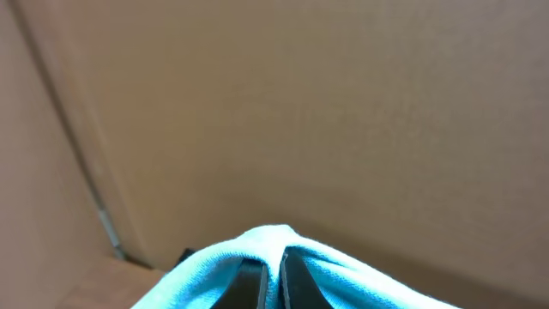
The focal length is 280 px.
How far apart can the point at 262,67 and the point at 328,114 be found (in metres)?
0.094

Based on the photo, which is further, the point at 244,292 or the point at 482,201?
the point at 482,201

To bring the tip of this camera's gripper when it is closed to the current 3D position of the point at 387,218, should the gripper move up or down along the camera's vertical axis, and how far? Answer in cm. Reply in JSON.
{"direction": "down", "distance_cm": 5.4}

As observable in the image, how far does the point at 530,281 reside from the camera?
0.373 metres

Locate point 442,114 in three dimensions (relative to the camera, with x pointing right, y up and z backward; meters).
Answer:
(0.173, 0.042, -0.287)

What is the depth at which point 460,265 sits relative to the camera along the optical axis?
39.4cm

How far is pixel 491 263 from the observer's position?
0.374 metres

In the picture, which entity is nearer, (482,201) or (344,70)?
(344,70)

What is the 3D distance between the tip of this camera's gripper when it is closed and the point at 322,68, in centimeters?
24.8

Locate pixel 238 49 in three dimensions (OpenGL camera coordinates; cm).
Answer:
(-4.3, 12.2, -32.1)

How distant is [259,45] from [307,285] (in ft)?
0.957

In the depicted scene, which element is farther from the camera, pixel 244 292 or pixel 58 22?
pixel 58 22

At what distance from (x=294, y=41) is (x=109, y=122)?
34.5 cm

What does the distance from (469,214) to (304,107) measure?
243 millimetres

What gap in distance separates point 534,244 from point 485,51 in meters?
0.252

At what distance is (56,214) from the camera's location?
53.6 cm

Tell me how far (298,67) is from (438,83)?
0.143 meters

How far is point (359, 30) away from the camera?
271mm

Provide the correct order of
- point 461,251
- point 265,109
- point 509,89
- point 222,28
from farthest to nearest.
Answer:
point 461,251, point 265,109, point 222,28, point 509,89

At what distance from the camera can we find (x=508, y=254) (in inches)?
14.02

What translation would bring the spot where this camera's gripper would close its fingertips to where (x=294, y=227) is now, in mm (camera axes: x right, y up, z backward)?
(32, -83, -359)

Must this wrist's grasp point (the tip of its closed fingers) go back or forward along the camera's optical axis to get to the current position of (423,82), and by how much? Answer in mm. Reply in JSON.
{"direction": "forward", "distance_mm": 182}

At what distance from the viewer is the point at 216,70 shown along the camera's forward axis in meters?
0.345

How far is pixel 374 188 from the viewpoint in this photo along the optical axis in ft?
1.195

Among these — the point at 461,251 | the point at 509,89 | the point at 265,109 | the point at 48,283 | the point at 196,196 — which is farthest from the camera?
the point at 48,283

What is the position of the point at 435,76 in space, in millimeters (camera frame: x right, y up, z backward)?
(157, 77, -271)

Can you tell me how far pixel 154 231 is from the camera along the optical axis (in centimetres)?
60.5
